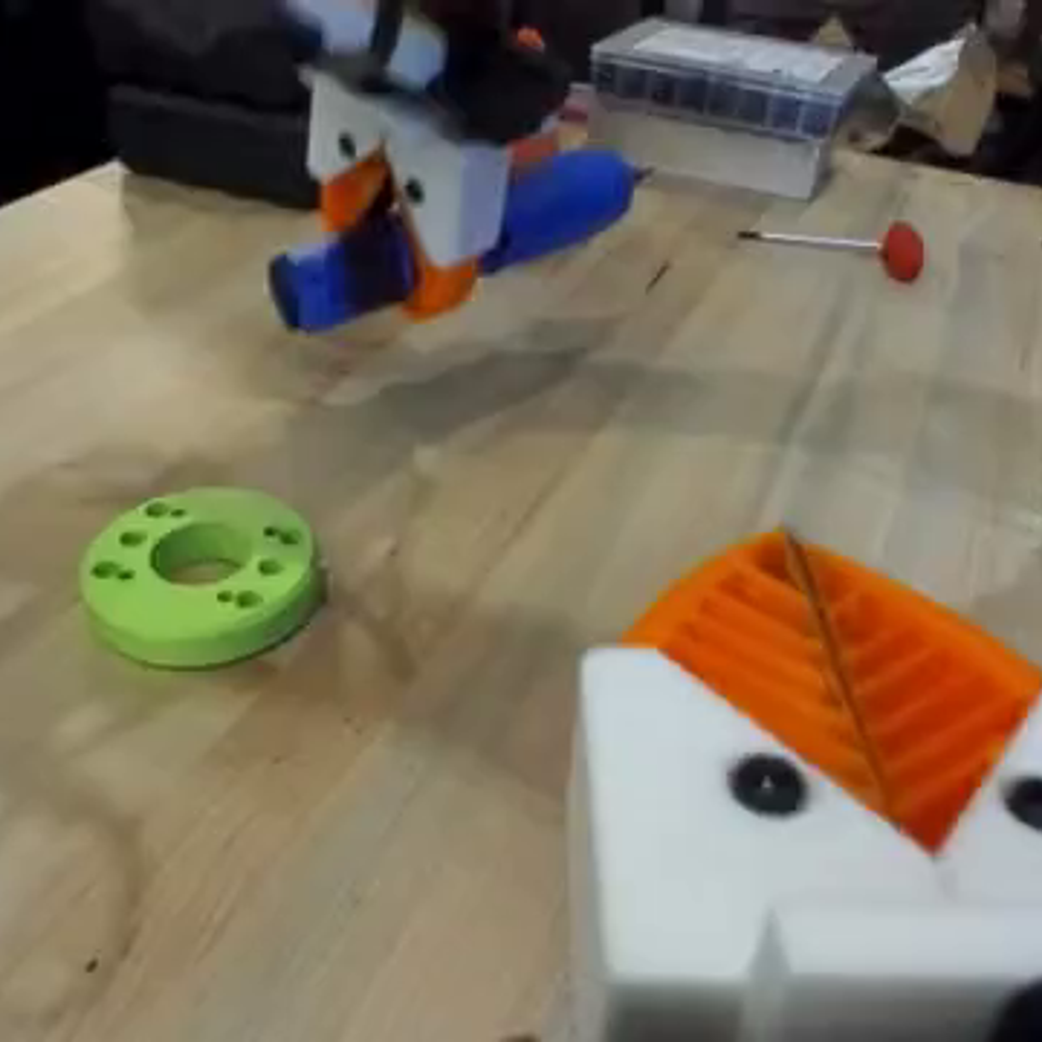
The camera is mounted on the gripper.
To fit around the round green disc located at (204, 568), the fingers should spread 85 mm.
The round green disc located at (204, 568) has a depth from the camera of 423 mm.
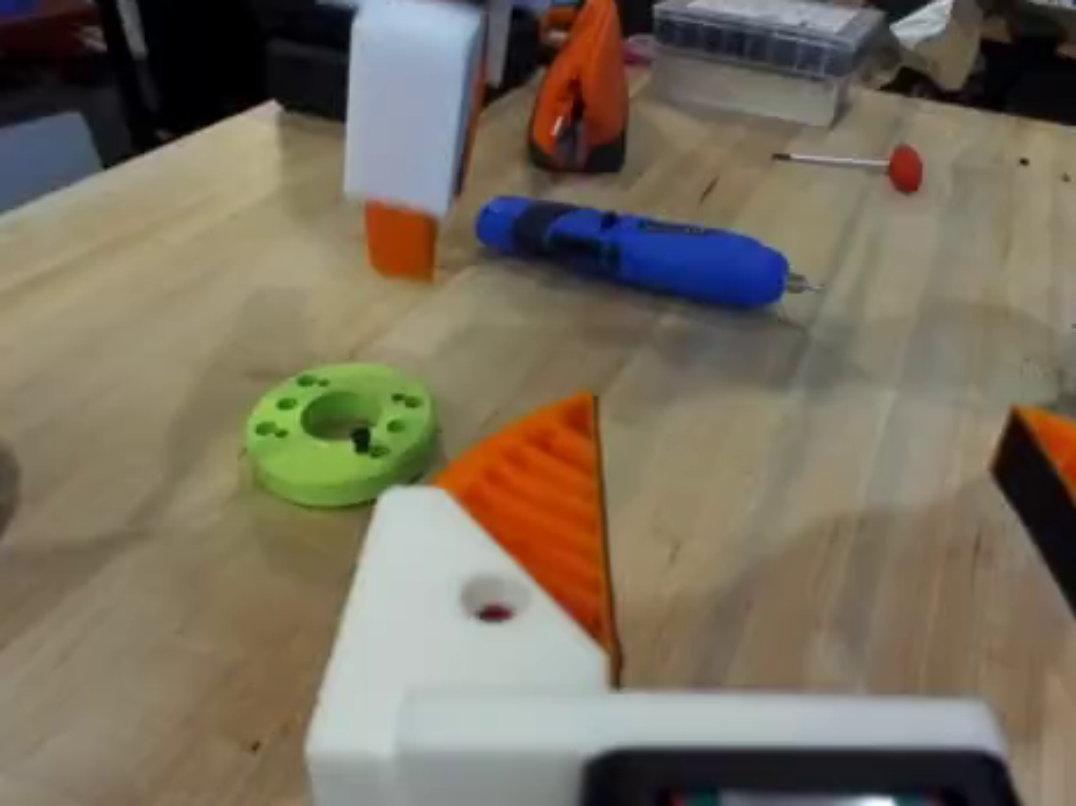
The round green disc located at (369, 434) has a depth from the camera of 385 mm.
